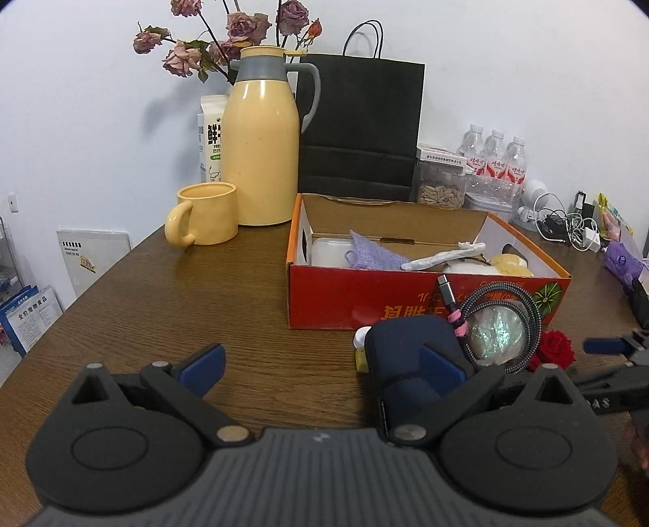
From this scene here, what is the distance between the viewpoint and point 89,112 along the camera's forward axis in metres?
0.640

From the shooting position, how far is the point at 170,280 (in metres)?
0.348

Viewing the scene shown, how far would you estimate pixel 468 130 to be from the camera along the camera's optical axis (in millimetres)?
625

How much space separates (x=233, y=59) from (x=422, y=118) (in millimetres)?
444

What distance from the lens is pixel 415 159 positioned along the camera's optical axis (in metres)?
0.565

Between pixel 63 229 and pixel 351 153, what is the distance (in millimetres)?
1096

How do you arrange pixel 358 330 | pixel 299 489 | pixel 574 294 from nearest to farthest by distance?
1. pixel 299 489
2. pixel 358 330
3. pixel 574 294

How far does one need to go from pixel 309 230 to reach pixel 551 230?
66.8 cm

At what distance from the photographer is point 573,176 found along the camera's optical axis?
0.627 metres

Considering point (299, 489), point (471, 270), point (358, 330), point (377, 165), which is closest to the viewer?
point (299, 489)

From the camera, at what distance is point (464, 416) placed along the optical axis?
0.066 meters

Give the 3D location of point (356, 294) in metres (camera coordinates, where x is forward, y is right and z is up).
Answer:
(0.264, 0.030, -0.021)

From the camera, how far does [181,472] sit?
0.043 meters

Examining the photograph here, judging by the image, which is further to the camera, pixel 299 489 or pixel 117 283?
pixel 117 283

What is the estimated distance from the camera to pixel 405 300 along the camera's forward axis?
26.9 cm

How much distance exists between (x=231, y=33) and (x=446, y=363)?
56.9 cm

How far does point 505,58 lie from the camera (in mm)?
511

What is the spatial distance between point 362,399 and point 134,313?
252mm

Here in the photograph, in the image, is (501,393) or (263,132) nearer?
(501,393)

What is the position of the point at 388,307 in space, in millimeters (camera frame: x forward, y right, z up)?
(274, 61, -34)

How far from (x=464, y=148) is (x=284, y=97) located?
1.467 ft

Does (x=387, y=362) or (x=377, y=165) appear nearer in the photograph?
(x=387, y=362)

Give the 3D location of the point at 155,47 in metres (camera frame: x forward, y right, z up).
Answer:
(0.556, -0.451, 0.603)
